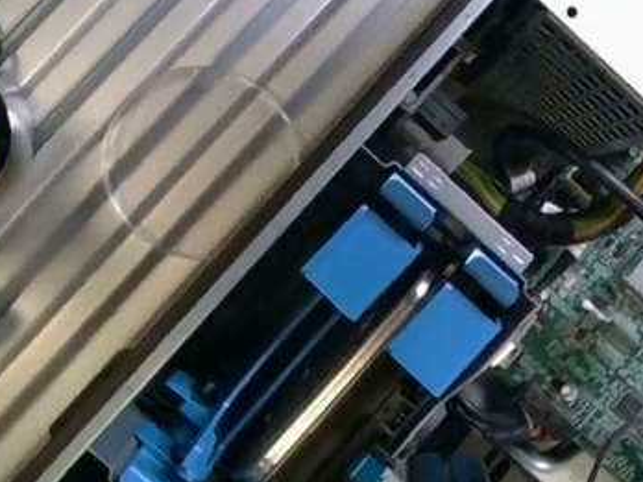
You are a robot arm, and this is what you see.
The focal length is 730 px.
Prompt: How far does the surface at (x=449, y=172) sit from the surface at (x=529, y=74)? Use a full sentence.
Response: The surface at (x=529, y=74) and the surface at (x=449, y=172) are 0.044 meters apart.

Prompt: Could you estimate how far the surface at (x=568, y=362) is from the camera? Use a full sentence.
Response: The z-distance from the camera to the surface at (x=568, y=362) is 0.345 meters.

Prompt: Is the surface at (x=226, y=69) further away from the camera than the surface at (x=558, y=6)? Return a boolean.
Response: true

Prompt: What's the depth of the surface at (x=449, y=172) in this frame? Use a full sentence.
Response: The camera sees the surface at (x=449, y=172) at a depth of 0.258 meters.

Prompt: Quick one: depth of the surface at (x=115, y=185)? Use a full sentence.
Response: The distance from the camera to the surface at (x=115, y=185) comes out to 0.368 meters.

Prompt: how far away is the surface at (x=451, y=8) from the surface at (x=568, y=362)
Use a full sentence.
Response: The segment joining the surface at (x=568, y=362) and the surface at (x=451, y=8) has a length of 0.216 meters.

